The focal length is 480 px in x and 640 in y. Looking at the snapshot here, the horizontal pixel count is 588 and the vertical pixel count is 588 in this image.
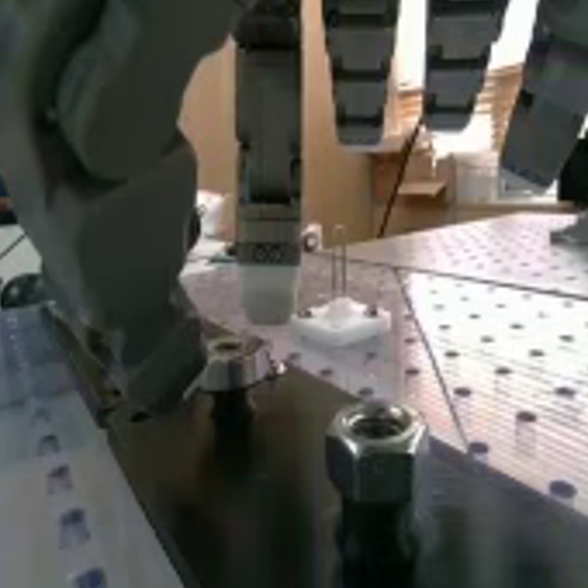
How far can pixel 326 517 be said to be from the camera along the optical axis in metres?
0.100

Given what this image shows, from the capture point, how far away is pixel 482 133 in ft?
8.947

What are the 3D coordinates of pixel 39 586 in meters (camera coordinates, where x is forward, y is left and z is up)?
(0.103, 0.054, -0.047)

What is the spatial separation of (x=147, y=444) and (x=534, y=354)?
0.491 feet

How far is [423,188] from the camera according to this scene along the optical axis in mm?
2872

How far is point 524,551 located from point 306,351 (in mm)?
138

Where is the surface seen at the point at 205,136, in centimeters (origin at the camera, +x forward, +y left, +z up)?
(266.2, 48.2, 65.3)

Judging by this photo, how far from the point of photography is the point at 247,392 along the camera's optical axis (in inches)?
5.82

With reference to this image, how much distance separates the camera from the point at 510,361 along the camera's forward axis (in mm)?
184

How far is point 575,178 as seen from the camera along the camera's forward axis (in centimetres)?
204.8

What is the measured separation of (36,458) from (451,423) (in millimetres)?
131

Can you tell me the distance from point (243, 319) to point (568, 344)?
167mm

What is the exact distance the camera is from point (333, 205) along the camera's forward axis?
3.257 meters

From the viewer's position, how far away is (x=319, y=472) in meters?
0.116

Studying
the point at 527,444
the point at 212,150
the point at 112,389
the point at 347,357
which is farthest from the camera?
the point at 212,150

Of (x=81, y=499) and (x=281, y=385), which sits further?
(x=281, y=385)

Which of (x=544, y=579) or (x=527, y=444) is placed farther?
(x=527, y=444)

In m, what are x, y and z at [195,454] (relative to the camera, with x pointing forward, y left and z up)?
(0.129, 0.026, -0.033)

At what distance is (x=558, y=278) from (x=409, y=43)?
3456 mm

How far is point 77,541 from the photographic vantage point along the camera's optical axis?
0.376ft

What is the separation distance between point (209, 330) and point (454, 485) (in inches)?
5.88

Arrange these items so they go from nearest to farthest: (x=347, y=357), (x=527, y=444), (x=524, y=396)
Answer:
(x=527, y=444)
(x=524, y=396)
(x=347, y=357)
